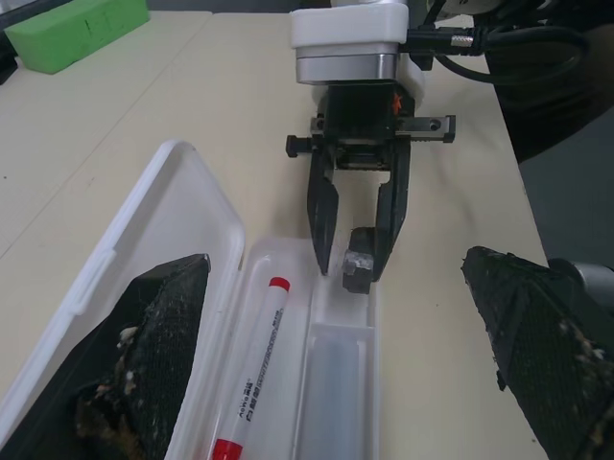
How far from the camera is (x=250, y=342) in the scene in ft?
0.716

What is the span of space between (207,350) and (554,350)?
0.624 feet

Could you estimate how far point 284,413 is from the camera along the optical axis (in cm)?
19.8

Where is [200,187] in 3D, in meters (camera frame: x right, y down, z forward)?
(-0.059, -0.025, 0.208)

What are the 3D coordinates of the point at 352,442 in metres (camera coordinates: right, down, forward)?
(0.022, 0.105, 0.187)

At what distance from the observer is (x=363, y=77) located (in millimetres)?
147

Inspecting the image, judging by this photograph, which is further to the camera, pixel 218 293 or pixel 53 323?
pixel 218 293

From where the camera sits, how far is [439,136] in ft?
0.616

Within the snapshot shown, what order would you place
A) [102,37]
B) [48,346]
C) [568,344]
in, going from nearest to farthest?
[568,344] → [48,346] → [102,37]

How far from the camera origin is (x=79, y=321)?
0.127m

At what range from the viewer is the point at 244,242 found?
0.256m

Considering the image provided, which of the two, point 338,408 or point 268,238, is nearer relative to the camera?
point 338,408

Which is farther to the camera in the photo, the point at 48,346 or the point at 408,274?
the point at 408,274

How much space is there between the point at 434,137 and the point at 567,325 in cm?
14.2

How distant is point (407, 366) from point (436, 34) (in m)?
0.168

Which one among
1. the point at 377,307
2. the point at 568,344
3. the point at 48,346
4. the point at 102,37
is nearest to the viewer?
the point at 568,344

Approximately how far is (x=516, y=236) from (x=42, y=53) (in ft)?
1.848

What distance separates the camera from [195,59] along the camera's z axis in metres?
0.485

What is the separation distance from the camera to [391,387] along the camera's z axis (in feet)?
0.671

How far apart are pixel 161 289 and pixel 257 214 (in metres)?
0.217

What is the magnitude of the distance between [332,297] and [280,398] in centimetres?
6.8

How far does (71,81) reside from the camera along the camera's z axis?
464 millimetres

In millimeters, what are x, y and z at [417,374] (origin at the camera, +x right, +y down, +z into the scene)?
(61, 79, 208)
